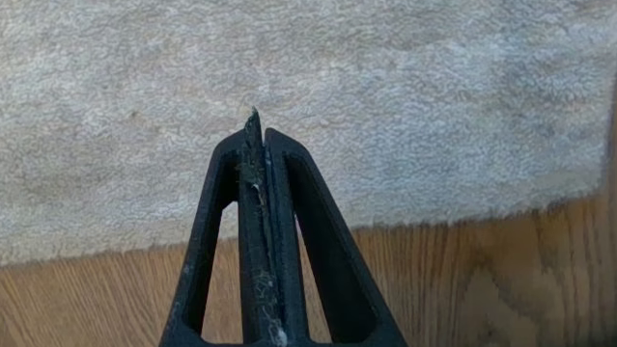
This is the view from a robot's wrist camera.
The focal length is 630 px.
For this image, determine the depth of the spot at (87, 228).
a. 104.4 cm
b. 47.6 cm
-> b
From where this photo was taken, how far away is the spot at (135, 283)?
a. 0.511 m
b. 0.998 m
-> a
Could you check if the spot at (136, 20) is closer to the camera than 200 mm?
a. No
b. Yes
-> a
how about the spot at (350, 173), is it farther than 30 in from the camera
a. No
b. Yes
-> a
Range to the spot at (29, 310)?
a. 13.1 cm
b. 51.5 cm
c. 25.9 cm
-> b
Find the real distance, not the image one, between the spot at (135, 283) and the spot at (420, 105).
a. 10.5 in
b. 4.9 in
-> a
